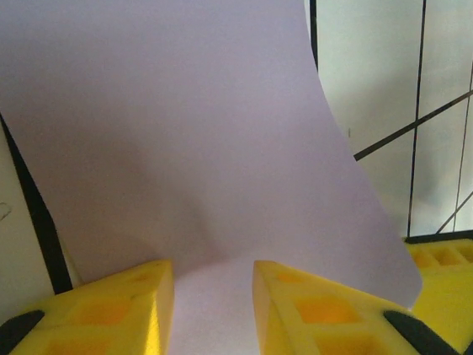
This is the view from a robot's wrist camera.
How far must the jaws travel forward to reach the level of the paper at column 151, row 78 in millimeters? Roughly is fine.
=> 13 mm
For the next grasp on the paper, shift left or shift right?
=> Left
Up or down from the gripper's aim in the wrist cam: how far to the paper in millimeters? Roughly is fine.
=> 53 mm up
